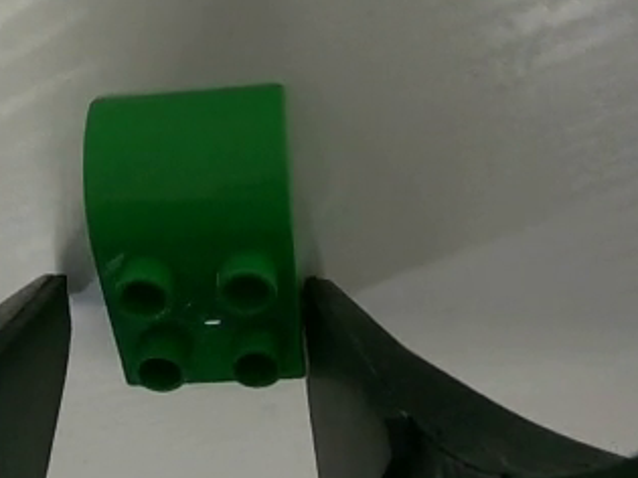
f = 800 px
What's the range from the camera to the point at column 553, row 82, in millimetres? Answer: 129
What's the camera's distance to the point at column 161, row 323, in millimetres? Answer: 125
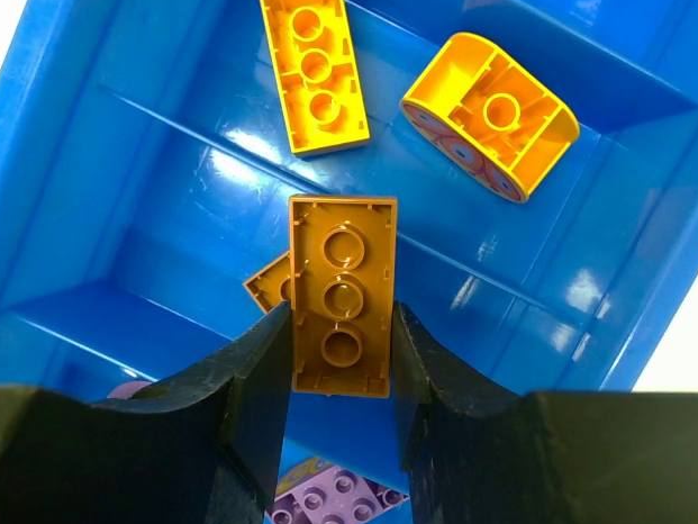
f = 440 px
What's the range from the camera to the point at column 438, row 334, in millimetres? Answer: 206
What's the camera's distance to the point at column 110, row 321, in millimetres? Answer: 174
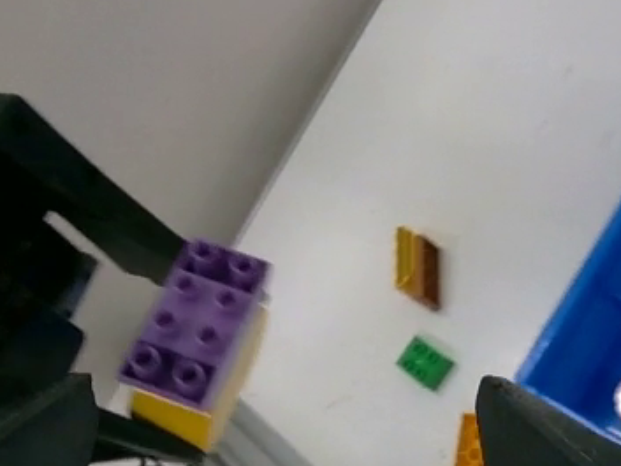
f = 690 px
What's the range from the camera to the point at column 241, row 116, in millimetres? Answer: 868
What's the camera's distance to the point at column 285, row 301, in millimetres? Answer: 753
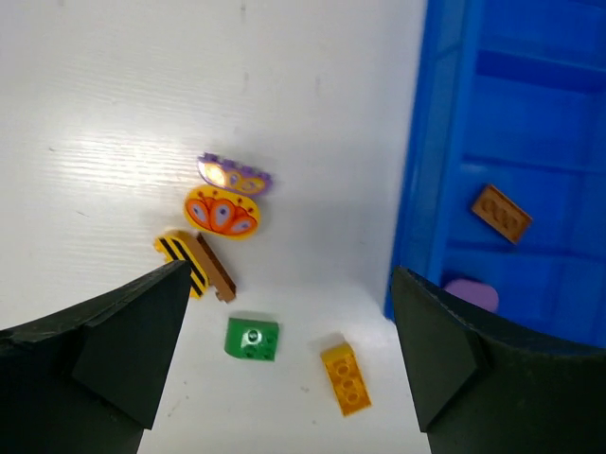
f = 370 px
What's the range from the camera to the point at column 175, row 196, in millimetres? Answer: 328
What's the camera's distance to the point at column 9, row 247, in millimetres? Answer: 312
